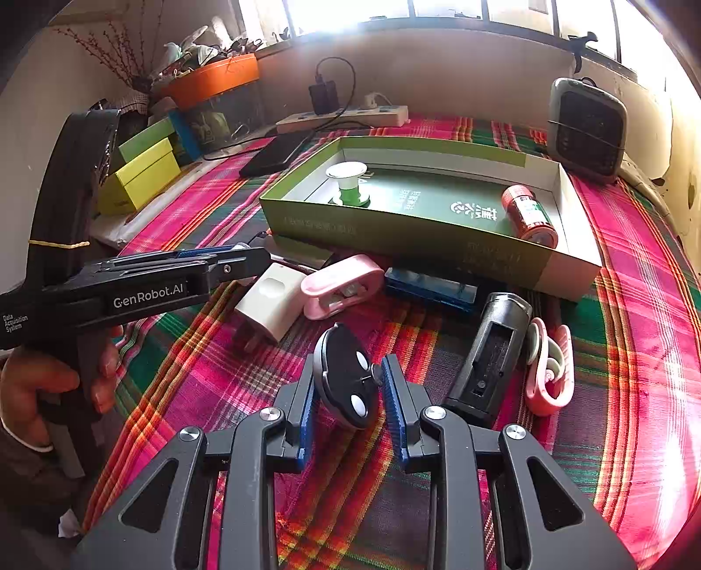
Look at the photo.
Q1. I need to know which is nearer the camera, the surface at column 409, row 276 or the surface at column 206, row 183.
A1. Should be the surface at column 409, row 276.

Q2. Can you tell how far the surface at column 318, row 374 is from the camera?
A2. Roughly 0.097 m from the viewpoint.

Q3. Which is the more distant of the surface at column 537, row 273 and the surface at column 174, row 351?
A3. The surface at column 174, row 351.

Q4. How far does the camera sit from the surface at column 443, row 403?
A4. Roughly 0.104 m from the viewpoint.

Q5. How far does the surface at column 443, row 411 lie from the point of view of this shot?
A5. I'd say 0.077 m.

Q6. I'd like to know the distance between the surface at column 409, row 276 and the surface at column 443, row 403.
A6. Approximately 0.074 m.

